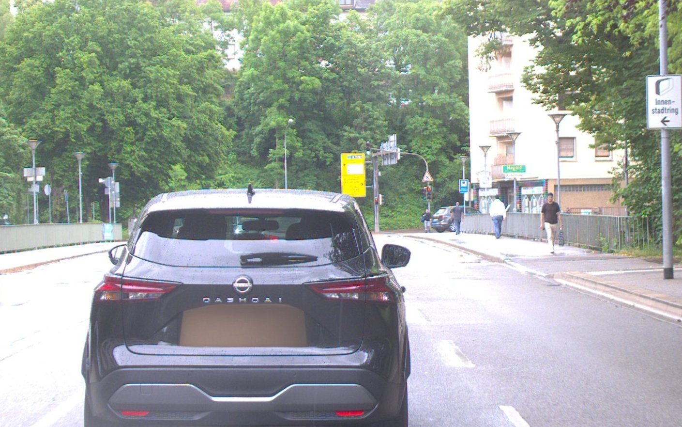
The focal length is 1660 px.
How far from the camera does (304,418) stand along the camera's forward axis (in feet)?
27.6

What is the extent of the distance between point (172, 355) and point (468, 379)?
6.28 m

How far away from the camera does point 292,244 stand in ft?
27.9

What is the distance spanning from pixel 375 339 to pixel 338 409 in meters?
0.41

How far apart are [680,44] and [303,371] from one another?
1185 inches

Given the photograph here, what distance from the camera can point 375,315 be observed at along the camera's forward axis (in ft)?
28.0

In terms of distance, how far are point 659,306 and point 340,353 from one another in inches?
629

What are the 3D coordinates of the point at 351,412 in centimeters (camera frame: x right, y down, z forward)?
(5, 101, 844)

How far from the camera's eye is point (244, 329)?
27.8 feet

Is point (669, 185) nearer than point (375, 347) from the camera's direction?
No

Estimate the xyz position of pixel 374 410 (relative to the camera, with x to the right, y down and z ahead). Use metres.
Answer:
(0.17, 1.01, 8.52)

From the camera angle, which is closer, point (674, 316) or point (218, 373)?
point (218, 373)

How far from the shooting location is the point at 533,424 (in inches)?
450

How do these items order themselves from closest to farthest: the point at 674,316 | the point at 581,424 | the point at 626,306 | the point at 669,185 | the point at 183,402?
1. the point at 183,402
2. the point at 581,424
3. the point at 674,316
4. the point at 626,306
5. the point at 669,185

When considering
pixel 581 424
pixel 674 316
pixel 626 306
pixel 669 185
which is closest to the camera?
pixel 581 424

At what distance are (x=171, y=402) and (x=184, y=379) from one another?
0.46ft

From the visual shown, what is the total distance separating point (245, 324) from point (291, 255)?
0.42 m

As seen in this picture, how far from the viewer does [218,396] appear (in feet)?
27.7

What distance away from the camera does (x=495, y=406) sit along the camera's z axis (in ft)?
40.9

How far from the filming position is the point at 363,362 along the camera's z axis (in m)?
8.54

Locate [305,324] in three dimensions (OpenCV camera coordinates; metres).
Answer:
(-0.18, 0.56, 8.40)

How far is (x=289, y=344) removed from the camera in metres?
8.51

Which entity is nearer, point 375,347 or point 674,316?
point 375,347
